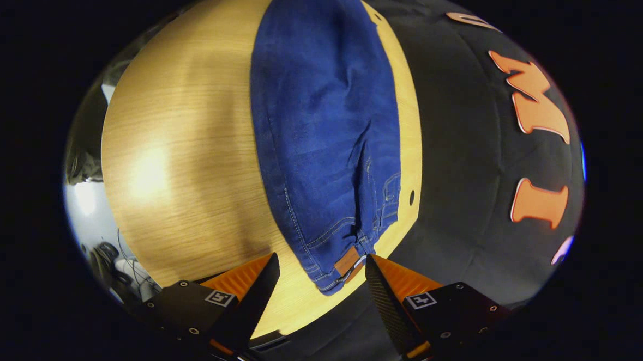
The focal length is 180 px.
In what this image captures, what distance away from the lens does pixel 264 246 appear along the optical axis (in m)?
0.15

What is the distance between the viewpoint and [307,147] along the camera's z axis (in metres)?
0.18

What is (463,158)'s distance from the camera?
46.5 cm

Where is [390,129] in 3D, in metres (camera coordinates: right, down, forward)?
(0.137, -0.114, 0.317)

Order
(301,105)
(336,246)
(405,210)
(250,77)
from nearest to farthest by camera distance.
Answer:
(250,77), (301,105), (336,246), (405,210)

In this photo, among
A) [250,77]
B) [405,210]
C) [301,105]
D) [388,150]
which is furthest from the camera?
[405,210]

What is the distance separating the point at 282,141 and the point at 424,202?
627 millimetres

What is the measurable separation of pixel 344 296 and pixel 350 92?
0.41 m

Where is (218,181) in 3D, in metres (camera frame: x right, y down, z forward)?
(-0.082, 0.000, 0.123)

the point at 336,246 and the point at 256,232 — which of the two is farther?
the point at 336,246

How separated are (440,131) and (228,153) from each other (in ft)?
2.13

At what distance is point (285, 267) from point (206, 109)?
7.69 inches

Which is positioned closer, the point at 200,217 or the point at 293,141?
the point at 200,217

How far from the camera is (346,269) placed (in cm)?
22.5

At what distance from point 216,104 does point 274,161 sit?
79 millimetres

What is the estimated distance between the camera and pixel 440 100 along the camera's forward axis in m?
0.47

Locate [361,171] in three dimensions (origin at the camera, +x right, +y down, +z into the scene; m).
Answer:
(0.055, -0.014, 0.234)

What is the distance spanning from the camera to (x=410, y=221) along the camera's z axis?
1.715ft

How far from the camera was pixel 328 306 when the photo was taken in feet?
0.80

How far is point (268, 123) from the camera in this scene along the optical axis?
0.14 meters

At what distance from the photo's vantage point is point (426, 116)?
1.723 ft

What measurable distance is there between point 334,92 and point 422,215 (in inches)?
24.42

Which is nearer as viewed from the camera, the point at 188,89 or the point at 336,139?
the point at 188,89
